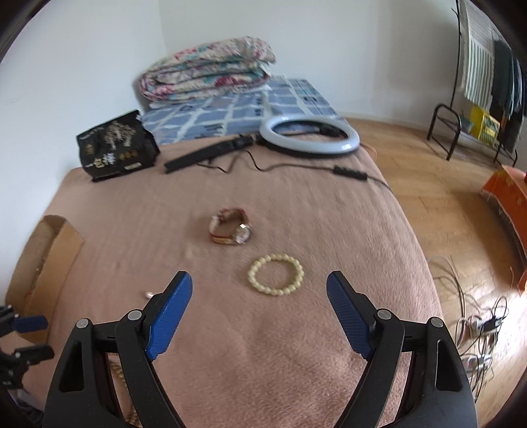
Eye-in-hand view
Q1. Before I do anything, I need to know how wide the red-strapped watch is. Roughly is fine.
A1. 60 mm

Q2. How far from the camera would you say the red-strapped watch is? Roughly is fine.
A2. 265 mm

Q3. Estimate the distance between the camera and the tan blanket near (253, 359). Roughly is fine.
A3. 172 mm

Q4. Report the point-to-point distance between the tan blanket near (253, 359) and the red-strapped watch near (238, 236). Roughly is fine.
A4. 153 mm

